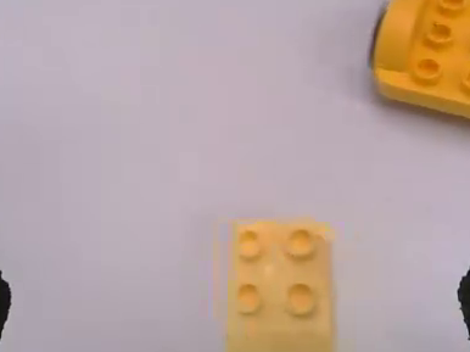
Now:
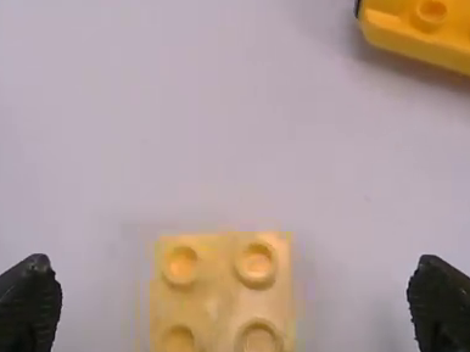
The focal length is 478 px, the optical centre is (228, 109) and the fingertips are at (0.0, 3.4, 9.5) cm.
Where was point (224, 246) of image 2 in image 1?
[277, 231]
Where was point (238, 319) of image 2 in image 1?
[286, 281]
